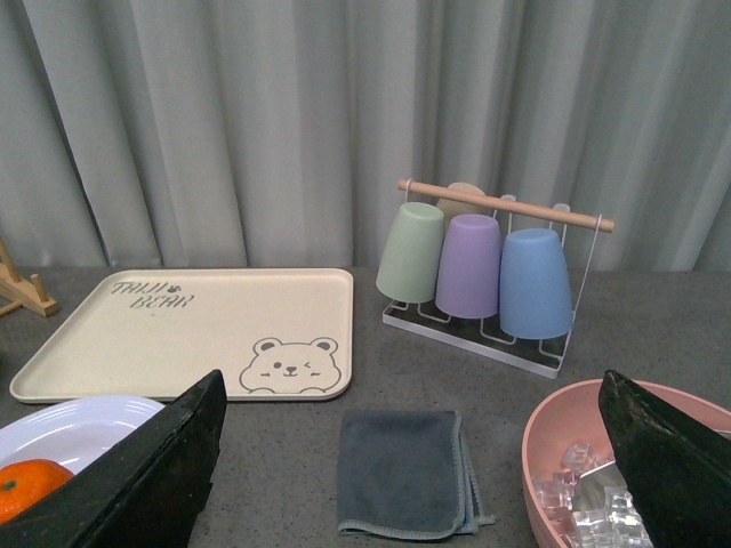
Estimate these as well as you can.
Relative to my gripper, is the grey cloth at pixel (x=407, y=484) on the left or the right?
The grey cloth at pixel (x=407, y=484) is positioned to the gripper's right.
What's the hand-relative offset to the orange at pixel (x=26, y=480) (centimetres)?
To bring the fingertips to the orange at pixel (x=26, y=480), the gripper must move 26.2 cm left, 22.9 cm down and 14.0 cm forward.
wrist cam: the grey cloth at pixel (x=407, y=484) above or below the jaws' center line, how far
In centimetres, please.
According to the wrist camera, the grey cloth at pixel (x=407, y=484) sits relative to the claw's center line at 28.3 cm down.
How far forward is the grey cloth at pixel (x=407, y=484), measured from the fingertips along where the gripper points (centimetres)?
Moving straight along its axis, the tool tip reaches the level of the grey cloth at pixel (x=407, y=484) after 17.7 cm.
